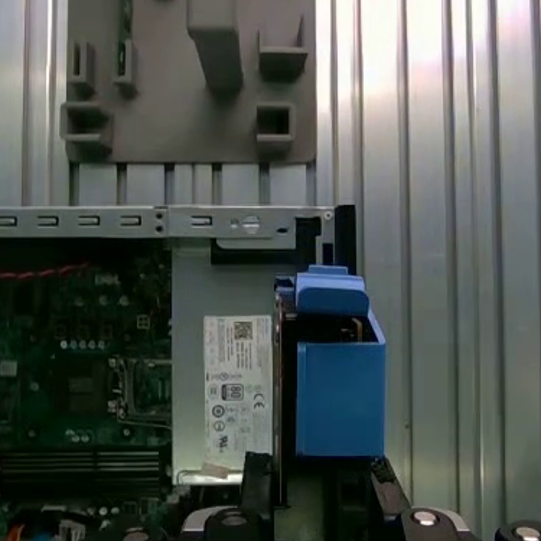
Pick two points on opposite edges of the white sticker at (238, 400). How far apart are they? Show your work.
Actual size ≈ 8.4 cm
Edge pixels: (237, 316), (239, 468)
Size in the image = √((239 - 237)² + (468 - 316)²) = 152 px
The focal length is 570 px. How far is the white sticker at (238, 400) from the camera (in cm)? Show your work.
Depth = focal length × actual size / size in the image = 570 × 8.4 / 152 = 31.5 cm
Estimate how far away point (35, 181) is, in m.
0.469
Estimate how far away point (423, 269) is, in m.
0.483
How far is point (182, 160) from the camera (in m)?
0.471
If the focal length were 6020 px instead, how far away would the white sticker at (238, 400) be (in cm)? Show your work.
Depth = focal length × actual size / size in the image = 6020 × 8.4 / 152 = 332.7 cm
